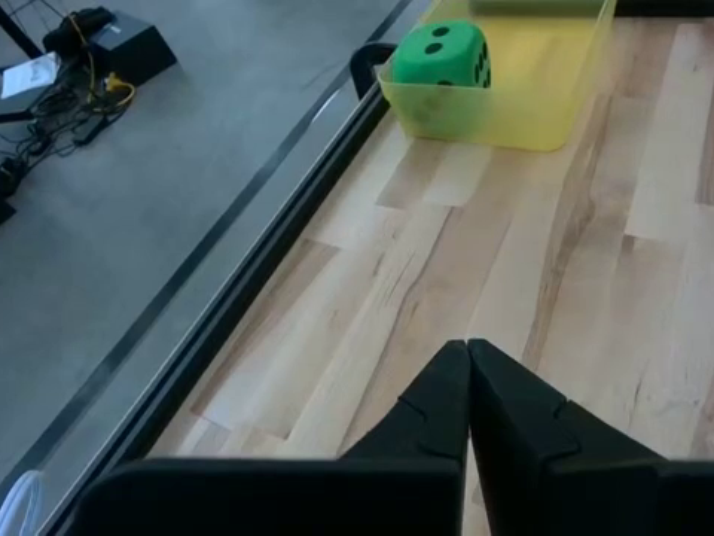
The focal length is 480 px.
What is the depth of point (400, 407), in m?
0.07
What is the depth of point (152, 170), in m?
2.26
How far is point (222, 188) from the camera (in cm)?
206.2
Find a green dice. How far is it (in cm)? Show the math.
Location: (441, 57)
Edges: (396, 50), (488, 55)
Size in the image = sqrt((488 - 396)**2 + (55 - 50)**2) = 92 px
Real size ~ 8.7 cm
Distance from the camera = focal length * real size / size in the image = 480 * 8.7 / 92 = 45.4 cm
